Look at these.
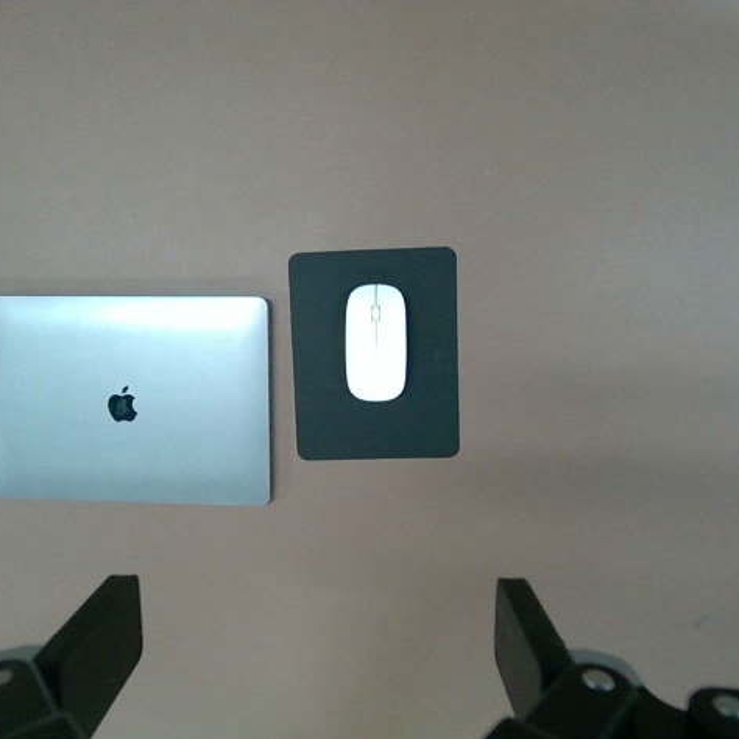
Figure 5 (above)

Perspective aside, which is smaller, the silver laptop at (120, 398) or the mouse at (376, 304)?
mouse
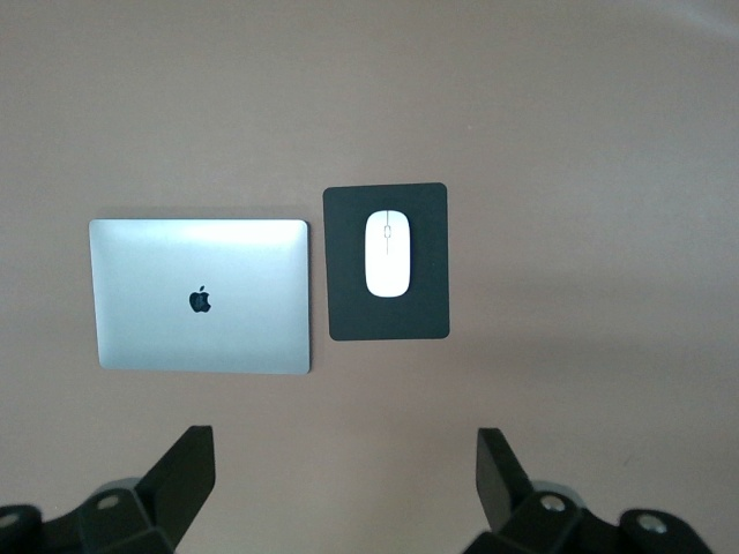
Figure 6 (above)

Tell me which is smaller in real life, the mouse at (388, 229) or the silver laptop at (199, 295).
mouse
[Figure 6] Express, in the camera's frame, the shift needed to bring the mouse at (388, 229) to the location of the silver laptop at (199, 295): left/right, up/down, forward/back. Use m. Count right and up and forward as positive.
[-0.259, -0.085, 0.033]
